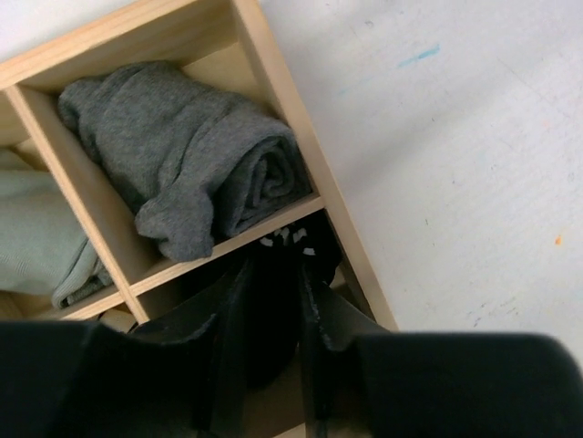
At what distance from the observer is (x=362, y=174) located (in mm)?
172

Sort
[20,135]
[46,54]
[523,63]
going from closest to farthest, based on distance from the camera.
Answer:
[46,54]
[20,135]
[523,63]

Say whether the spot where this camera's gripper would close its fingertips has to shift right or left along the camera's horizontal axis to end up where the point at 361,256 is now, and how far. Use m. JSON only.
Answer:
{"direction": "right", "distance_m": 0.031}

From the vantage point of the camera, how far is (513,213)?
18.2 centimetres

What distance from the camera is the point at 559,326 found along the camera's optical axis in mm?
196

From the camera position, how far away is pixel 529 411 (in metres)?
0.03

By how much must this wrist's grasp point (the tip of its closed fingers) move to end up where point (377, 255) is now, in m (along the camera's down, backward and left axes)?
(-0.001, -0.030, -0.050)

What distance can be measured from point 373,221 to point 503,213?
6.9cm

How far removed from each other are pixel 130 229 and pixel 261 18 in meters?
0.09

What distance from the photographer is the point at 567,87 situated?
0.570 ft

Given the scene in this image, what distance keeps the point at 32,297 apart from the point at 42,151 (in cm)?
8.8

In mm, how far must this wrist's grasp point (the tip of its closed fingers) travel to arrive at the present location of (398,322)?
81

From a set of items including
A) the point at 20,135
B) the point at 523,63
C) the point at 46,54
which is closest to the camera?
the point at 46,54

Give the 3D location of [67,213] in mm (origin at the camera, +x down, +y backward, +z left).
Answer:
(-3, -132, 83)

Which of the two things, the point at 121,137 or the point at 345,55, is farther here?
the point at 345,55

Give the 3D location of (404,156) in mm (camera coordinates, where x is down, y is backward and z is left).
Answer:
(-31, -173, -56)

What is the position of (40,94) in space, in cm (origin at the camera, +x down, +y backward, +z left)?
(-4.2, -11.6, 8.2)

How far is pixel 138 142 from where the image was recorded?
12.6cm

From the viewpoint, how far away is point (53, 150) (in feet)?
0.36

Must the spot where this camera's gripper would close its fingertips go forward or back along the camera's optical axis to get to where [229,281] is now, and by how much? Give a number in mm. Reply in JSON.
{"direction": "back", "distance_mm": 39}

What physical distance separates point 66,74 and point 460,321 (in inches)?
8.16

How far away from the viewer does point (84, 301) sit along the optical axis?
0.434 feet

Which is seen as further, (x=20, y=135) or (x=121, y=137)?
(x=20, y=135)

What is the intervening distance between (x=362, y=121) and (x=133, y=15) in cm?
10.3

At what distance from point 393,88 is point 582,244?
13.3 cm

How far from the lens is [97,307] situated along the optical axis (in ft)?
0.40

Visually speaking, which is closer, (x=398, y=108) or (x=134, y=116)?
(x=134, y=116)
